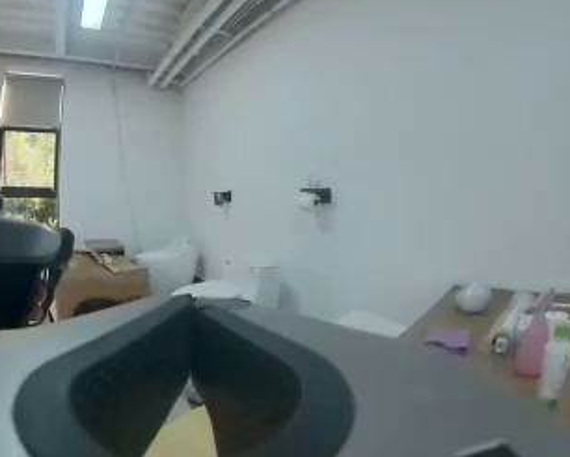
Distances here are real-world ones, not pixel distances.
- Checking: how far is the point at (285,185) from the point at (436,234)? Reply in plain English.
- About 3.3ft, straight-line.
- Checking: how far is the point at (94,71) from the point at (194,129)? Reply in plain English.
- About 4.7ft, straight-line.
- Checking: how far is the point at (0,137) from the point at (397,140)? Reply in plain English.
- About 11.8ft, straight-line.
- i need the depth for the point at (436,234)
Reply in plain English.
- Roughly 4.3ft from the viewpoint.
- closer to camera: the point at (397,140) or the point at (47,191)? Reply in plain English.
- I'd say the point at (397,140).
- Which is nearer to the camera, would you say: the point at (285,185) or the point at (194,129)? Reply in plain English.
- The point at (285,185) is closer.
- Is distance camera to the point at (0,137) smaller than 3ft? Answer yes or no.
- No.
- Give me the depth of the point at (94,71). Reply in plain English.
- It's roughly 7.8ft from the lens.
